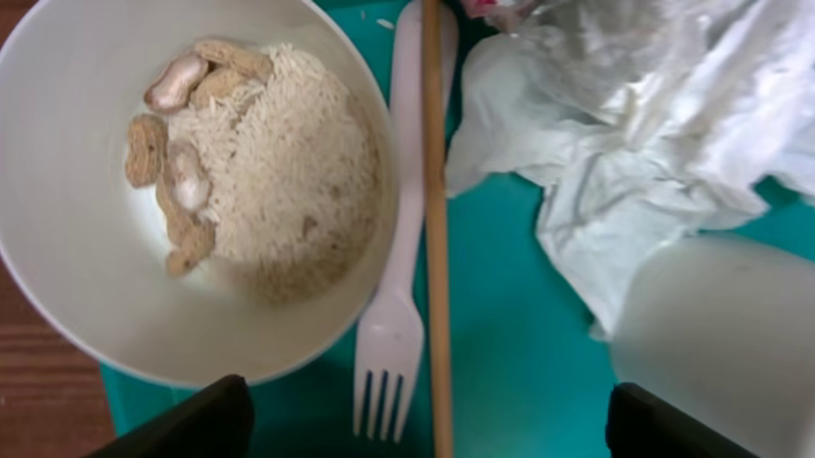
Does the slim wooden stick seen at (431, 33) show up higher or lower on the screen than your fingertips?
Higher
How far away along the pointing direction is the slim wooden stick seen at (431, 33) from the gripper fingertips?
About 9.2 centimeters
